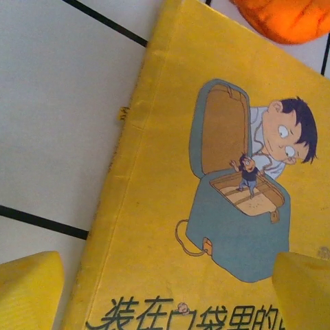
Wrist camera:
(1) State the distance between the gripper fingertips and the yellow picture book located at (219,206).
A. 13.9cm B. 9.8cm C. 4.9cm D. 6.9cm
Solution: C
